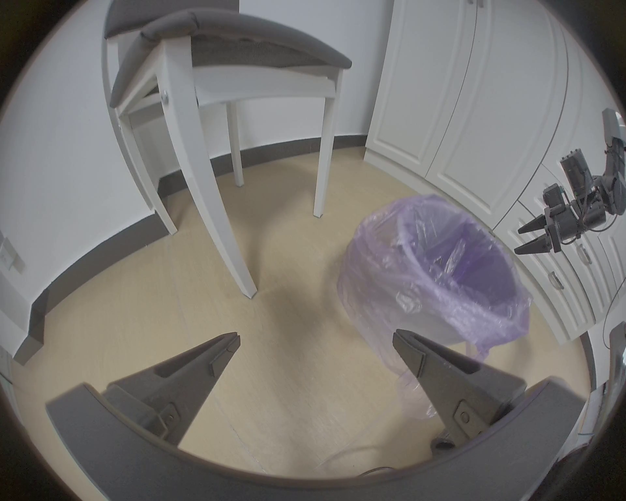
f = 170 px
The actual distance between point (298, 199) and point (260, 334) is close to 47.0 cm.
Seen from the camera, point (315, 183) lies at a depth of 69.5 cm.
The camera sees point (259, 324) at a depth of 32.9 cm.
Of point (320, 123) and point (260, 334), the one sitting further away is point (320, 123).
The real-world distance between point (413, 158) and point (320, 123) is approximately 54.6 cm.
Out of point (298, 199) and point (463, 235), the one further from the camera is point (298, 199).
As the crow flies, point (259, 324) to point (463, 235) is 43.3 cm.
